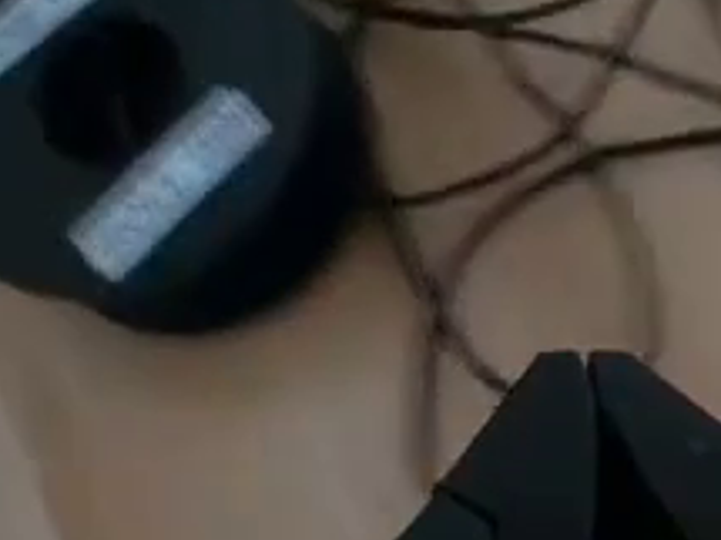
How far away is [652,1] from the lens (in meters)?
0.205

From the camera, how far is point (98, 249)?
168 mm

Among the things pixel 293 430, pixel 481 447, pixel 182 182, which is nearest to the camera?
pixel 481 447

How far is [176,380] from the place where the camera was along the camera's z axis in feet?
0.645

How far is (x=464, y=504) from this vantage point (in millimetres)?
72

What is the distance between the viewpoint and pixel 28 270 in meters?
0.172

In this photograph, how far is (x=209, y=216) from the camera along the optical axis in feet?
0.542

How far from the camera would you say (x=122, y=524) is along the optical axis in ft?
0.621

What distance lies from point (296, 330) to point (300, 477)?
2.6 cm

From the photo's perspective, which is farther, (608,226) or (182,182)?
(608,226)

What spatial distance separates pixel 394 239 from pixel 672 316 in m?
0.051

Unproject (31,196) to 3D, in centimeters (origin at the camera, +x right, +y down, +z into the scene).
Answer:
(-5.0, -1.2, 17.4)

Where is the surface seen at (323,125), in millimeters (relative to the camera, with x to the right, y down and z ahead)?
(-5, -23, 170)

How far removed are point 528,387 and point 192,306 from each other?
0.332ft

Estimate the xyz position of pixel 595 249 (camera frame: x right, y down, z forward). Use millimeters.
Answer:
(42, -4, 190)

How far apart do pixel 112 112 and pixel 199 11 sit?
0.021 meters

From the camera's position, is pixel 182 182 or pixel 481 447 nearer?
pixel 481 447

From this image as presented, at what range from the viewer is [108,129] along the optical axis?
177 mm

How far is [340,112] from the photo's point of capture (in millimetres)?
178

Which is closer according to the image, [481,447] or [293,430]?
[481,447]

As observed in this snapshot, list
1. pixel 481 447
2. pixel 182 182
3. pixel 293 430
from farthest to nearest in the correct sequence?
pixel 293 430, pixel 182 182, pixel 481 447

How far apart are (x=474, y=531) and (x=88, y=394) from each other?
0.142 metres

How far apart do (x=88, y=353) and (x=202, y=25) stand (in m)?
0.065
